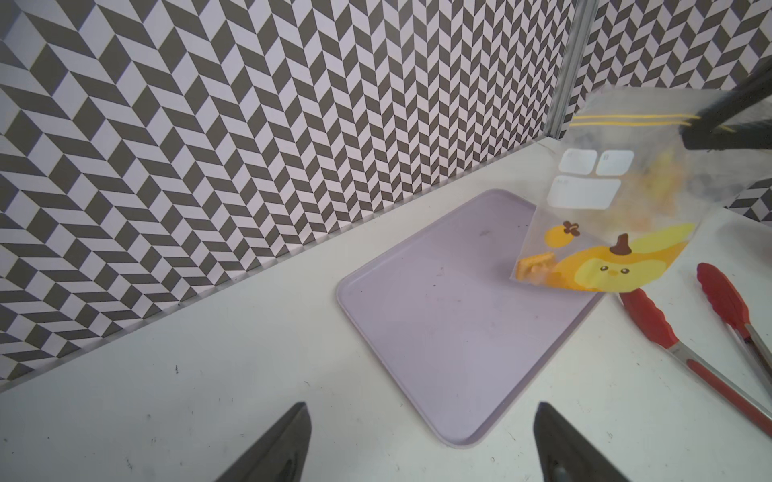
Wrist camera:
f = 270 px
What is the projected distance from the fingertips to the resealable bag at [605, 199] along the approach direction? ~19.6 cm
Should the hand be moved left or right to match up with the resealable bag at [605, 199]? right
Please tell me how far I should go up or down in the gripper frame to center on the resealable bag at [605, 199]. 1.1 cm up
